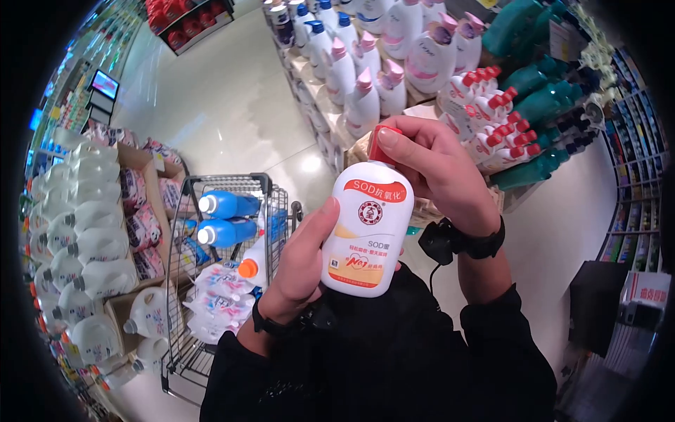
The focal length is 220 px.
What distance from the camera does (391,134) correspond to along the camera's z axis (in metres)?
0.152

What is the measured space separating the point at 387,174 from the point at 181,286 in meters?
0.854

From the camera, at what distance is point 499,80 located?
36.0 centimetres

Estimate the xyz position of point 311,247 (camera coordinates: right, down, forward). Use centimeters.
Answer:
(-2.9, 2.2, 17.0)

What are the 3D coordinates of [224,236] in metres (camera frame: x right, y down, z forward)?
(-0.428, 0.059, 0.659)

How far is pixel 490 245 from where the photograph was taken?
0.642ft

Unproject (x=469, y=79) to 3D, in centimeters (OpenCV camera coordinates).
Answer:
(25.0, -28.9, 32.4)

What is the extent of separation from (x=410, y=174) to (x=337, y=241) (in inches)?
3.36

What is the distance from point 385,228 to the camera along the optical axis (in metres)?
0.172

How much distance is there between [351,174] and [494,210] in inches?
5.62

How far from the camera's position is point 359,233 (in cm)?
17.4

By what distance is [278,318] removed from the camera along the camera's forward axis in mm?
215

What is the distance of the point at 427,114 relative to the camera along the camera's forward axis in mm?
459

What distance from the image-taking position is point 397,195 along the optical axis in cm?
16.5

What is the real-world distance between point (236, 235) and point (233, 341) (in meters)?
0.511

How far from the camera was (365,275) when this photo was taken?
18.2 centimetres

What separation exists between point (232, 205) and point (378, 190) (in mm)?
656

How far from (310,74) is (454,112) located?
0.534 meters
